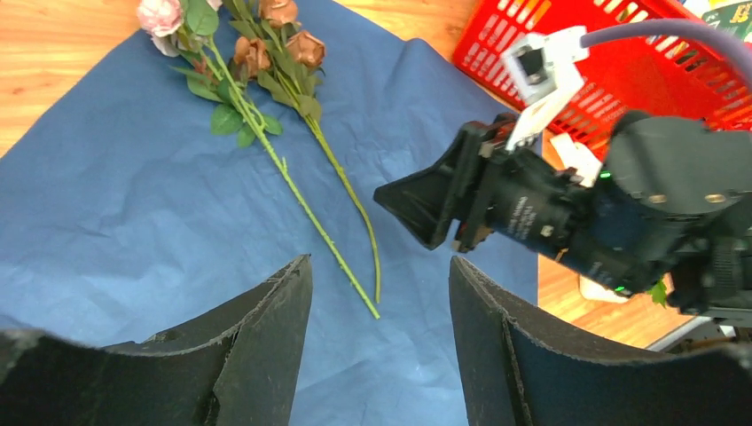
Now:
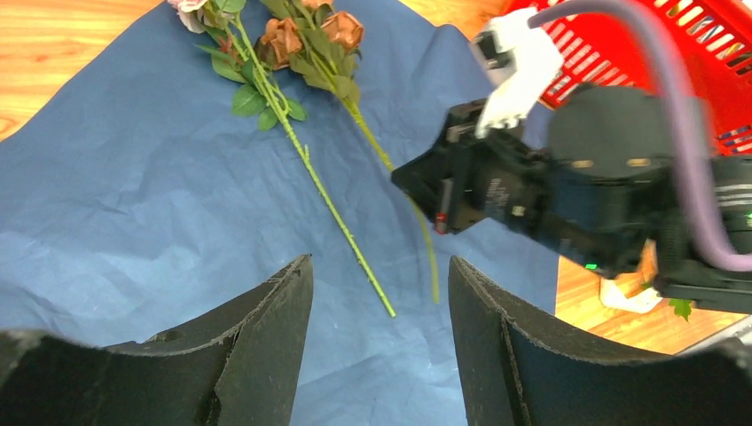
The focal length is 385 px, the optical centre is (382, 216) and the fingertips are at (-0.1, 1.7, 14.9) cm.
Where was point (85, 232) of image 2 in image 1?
[68, 257]
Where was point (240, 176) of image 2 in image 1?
[221, 193]
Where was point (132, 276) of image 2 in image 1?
[117, 297]
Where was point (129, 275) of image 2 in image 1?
[114, 296]
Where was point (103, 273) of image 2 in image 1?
[87, 296]
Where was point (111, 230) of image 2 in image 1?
[94, 253]
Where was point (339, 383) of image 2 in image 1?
[328, 390]
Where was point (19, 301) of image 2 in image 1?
[3, 328]
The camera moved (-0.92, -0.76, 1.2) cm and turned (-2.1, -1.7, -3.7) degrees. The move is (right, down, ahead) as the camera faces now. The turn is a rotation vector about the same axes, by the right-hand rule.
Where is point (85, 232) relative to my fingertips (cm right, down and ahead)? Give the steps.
In image 1: (68, 257)
Lens distortion: small
Without the rotation = (68, 257) rotated by (2.1, 1.7, 3.7) degrees = (86, 223)
Disparity in y = 223 - 232 = -9 px, too small to triangulate
Depth ~ 28.8 cm
Right of the camera ~ -22.6 cm
Down from the camera ~ 1.2 cm
Offset = (right, down, depth) - fingertips = (-22.6, 1.2, 28.8) - (-0.1, 1.7, 14.9) = (-22.5, -0.5, 13.9) cm
Would closing now pinch that exact spot? no
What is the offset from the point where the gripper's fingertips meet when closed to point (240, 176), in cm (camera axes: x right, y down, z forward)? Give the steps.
In image 1: (221, 193)
Lens distortion: small
Without the rotation = (221, 193) rotated by (2.1, 1.7, 3.7) degrees = (236, 169)
Disparity in y = 169 - 176 = -7 px, too small to triangulate
Depth ~ 35.9 cm
Right of the camera = (x - centre x) * depth / focal length = (240 - 382) * 35.9 / 385 = -13.2 cm
Down from the camera = (y - centre y) * depth / focal length = (176 - 216) * 35.9 / 385 = -3.7 cm
Offset = (right, down, depth) - fingertips = (-13.2, -3.7, 35.9) - (-0.1, 1.7, 14.9) = (-13.1, -5.4, 21.0) cm
Would closing now pinch that exact spot? no
